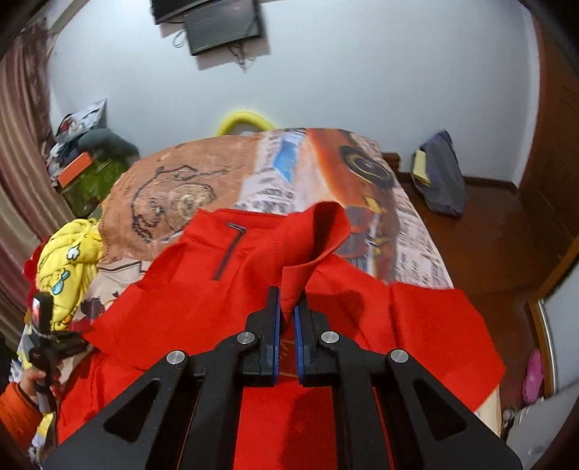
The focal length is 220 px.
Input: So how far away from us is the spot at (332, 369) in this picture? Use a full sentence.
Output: The distance from the camera to the spot at (332, 369) is 6.4 centimeters.
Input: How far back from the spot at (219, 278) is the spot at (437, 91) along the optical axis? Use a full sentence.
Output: From the viewpoint, the spot at (437, 91) is farther than the spot at (219, 278) by approximately 54.3 centimeters.
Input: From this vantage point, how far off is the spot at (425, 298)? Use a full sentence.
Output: By my estimate, the spot at (425, 298) is 20.7 centimeters from the camera.
